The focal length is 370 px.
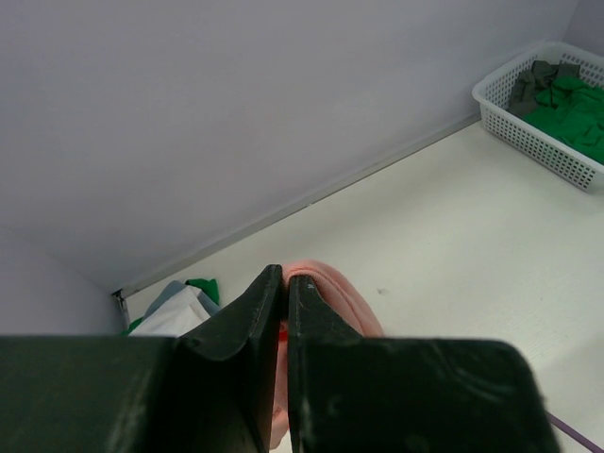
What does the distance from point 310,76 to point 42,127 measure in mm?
419

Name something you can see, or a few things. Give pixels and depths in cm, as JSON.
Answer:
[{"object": "basket", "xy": [528, 132], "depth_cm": 71.0}]

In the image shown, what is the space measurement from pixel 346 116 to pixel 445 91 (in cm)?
25.0

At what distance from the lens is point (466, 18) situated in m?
0.686

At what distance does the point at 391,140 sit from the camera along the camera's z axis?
0.845m

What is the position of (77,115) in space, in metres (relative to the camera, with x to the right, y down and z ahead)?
(-0.314, -0.166, 0.521)

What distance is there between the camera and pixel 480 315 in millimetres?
642

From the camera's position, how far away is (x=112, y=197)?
2.121 feet

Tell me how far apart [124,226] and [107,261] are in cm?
10.2

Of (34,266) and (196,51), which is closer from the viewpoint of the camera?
(196,51)

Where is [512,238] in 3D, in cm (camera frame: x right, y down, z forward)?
(41.3, 1.2, 70.5)

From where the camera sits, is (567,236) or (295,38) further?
(567,236)

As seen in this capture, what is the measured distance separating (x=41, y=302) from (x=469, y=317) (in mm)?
716

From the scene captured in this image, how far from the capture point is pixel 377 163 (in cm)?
86.8

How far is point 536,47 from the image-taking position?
0.821 meters

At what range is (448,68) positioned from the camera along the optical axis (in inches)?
29.87

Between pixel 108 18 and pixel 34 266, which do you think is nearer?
pixel 108 18

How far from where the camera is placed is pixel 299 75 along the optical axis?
2.057 feet
